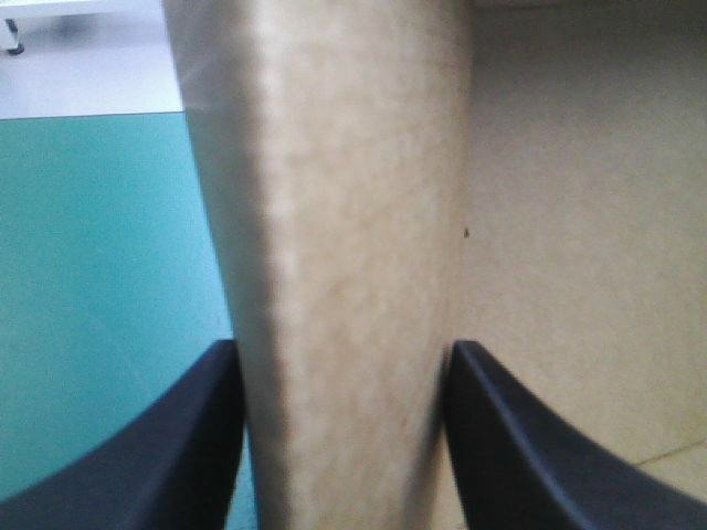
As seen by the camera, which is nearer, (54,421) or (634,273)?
(634,273)

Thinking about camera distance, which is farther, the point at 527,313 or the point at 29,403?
the point at 29,403

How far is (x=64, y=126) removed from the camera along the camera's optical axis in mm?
509

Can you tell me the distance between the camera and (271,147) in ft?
0.232

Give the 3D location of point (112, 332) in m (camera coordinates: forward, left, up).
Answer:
(0.403, 0.174, -0.069)

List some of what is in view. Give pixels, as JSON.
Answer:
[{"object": "thick side wall", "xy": [343, 221]}]

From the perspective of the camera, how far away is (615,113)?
181 mm

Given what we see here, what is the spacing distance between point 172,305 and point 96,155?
0.564ft

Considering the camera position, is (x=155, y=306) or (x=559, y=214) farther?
(x=155, y=306)

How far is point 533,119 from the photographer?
0.576ft

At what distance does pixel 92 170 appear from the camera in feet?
1.587

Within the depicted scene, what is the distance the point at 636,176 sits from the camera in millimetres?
184

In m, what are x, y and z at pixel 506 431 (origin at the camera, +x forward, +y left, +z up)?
(0.084, -0.024, -0.029)

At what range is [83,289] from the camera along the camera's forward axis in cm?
42.0

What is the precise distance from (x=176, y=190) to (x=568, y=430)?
0.446 m

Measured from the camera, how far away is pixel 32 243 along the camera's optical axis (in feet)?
1.438

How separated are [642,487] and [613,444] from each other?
0.458 feet

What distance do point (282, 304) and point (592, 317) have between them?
0.144 m
